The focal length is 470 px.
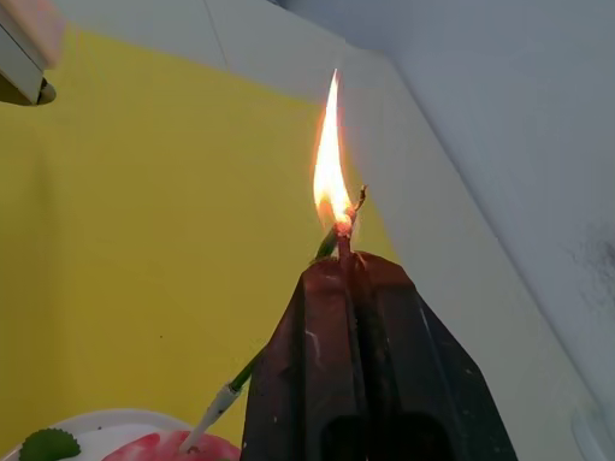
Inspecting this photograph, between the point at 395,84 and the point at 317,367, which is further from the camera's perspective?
the point at 395,84

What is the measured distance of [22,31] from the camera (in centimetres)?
14.3

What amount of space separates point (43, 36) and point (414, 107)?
2.471ft

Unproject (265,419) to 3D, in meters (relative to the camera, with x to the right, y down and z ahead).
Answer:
(-0.005, 0.024, 0.062)

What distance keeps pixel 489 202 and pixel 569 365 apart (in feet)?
0.873

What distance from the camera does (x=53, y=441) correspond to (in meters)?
0.172

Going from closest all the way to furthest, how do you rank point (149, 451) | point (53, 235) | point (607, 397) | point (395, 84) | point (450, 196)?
point (149, 451)
point (53, 235)
point (607, 397)
point (450, 196)
point (395, 84)

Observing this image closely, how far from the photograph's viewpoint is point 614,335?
613 millimetres

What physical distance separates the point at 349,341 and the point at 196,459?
0.387ft

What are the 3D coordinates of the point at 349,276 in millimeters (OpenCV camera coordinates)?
(8, 9, 90)

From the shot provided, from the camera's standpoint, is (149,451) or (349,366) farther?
(149,451)

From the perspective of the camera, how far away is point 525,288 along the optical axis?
67.3 cm

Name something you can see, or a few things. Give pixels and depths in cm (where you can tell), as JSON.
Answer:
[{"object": "short dark match", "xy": [343, 237], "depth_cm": 10.6}, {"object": "thin greenish wavy candle", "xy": [246, 374]}]

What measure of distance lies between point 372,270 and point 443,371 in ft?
0.077

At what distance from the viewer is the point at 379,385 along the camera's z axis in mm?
66

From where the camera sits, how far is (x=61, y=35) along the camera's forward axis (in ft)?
0.538

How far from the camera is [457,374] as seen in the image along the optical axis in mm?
66

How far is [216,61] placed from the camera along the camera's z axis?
0.494m
